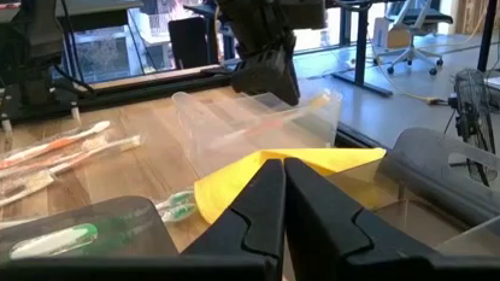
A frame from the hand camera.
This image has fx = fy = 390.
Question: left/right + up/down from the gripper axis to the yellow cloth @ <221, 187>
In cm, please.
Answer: It's 4.0 centimetres to the left and 15.6 centimetres down in the gripper's frame.

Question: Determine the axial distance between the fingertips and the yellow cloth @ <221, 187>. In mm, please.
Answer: Around 238 millimetres forward.

